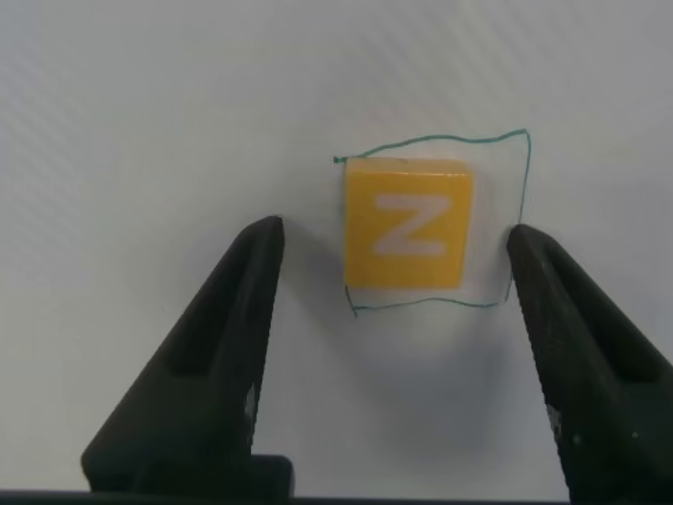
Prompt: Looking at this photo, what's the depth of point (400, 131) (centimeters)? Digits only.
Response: 11.6

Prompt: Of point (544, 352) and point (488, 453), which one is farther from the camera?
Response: point (488, 453)

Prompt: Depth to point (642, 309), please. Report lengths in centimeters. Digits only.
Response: 13.5

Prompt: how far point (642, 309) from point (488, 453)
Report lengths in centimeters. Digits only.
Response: 7.2

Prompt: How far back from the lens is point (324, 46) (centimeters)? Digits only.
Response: 10.8

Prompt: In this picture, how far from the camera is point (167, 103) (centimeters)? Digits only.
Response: 11.4

